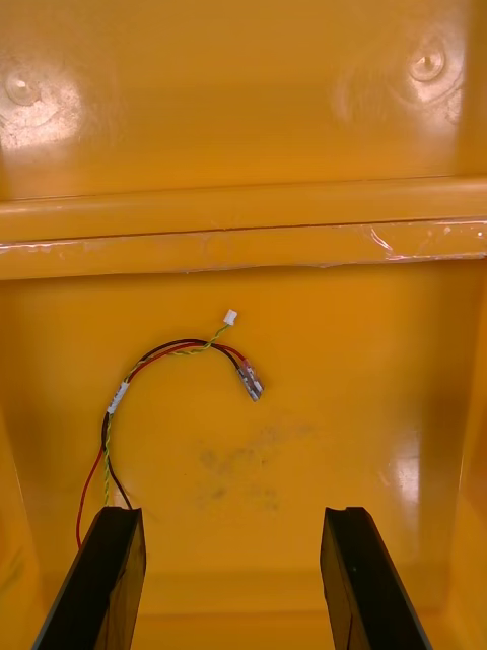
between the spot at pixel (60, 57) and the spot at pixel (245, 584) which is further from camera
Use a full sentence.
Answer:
Ranking the spot at pixel (60, 57) and the spot at pixel (245, 584) by depth, the farther comes out as the spot at pixel (245, 584).
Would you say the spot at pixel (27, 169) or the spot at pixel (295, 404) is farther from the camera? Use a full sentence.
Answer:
Between the spot at pixel (295, 404) and the spot at pixel (27, 169), the one that lies farther from the camera is the spot at pixel (295, 404).
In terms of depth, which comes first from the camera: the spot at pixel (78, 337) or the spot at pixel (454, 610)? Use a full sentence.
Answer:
Comparing how far the spot at pixel (78, 337) and the spot at pixel (454, 610) are from the camera, the nearer is the spot at pixel (78, 337).
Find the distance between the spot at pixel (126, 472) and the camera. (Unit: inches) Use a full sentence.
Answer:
From where the picture was taken, the spot at pixel (126, 472) is about 10.6 inches away.
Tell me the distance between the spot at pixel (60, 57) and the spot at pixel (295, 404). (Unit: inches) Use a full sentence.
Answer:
Between the spot at pixel (60, 57) and the spot at pixel (295, 404), the distance is 9.1 inches.
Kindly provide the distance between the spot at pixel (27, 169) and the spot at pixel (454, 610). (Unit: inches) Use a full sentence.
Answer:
distance from the spot at pixel (27, 169) to the spot at pixel (454, 610) is roughly 16.1 inches
